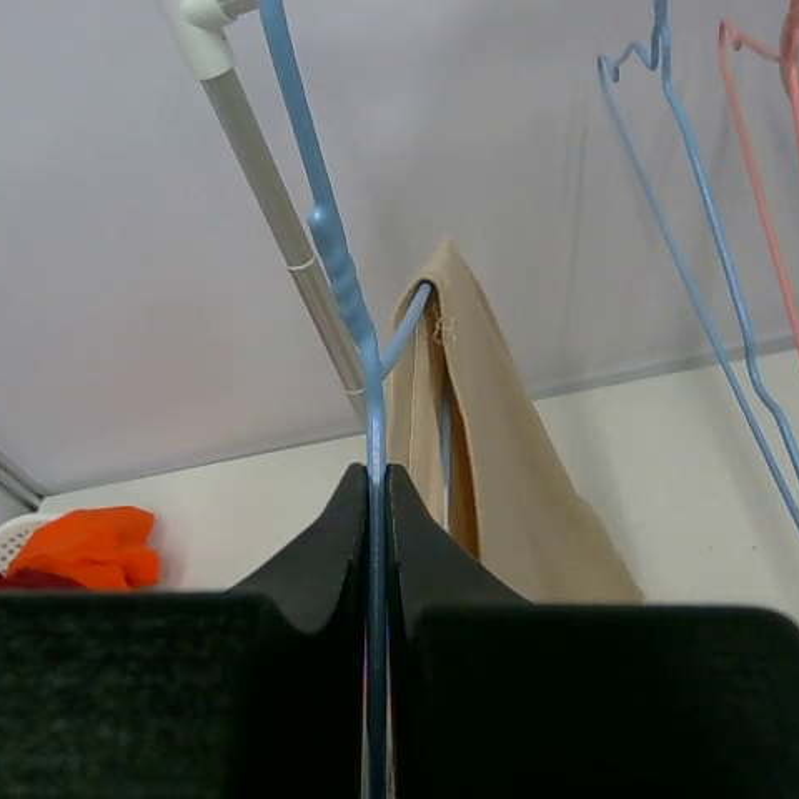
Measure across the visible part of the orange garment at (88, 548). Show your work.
Physical size ≈ 15.2 cm
Endpoints: (24, 548), (150, 548)
Size in pixels = 150 - 24 = 126 px
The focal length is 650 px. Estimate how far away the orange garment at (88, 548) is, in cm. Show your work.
Depth = focal length · physical size / size in pixels = 650 · 15.2 / 126 = 78.4 cm
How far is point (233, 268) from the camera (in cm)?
68.3
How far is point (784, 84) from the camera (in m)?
0.536
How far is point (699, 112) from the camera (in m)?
0.559
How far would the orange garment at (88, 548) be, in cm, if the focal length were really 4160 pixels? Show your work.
Depth = focal length · physical size / size in pixels = 4160 · 15.2 / 126 = 501.8 cm
